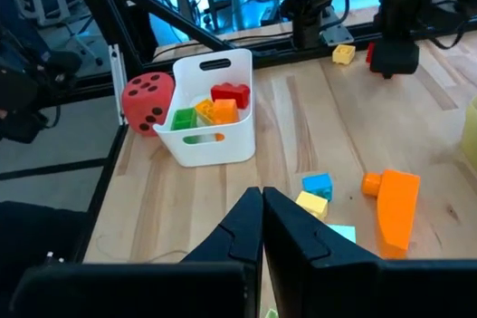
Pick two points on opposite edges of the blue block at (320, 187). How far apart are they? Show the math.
True size: about 3.3 cm
Edge pixels: (302, 187), (331, 187)
Size in the image = 331 - 302 = 29 px
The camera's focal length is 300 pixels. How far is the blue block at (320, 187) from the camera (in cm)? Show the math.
Distance from the camera = focal length * true size / size in the image = 300 * 3.3 / 29 = 34.1 cm
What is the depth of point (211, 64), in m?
0.548
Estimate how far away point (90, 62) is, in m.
2.749
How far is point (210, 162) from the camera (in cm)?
43.7
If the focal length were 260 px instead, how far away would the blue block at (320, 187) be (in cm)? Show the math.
Distance from the camera = focal length * true size / size in the image = 260 * 3.3 / 29 = 29.6 cm
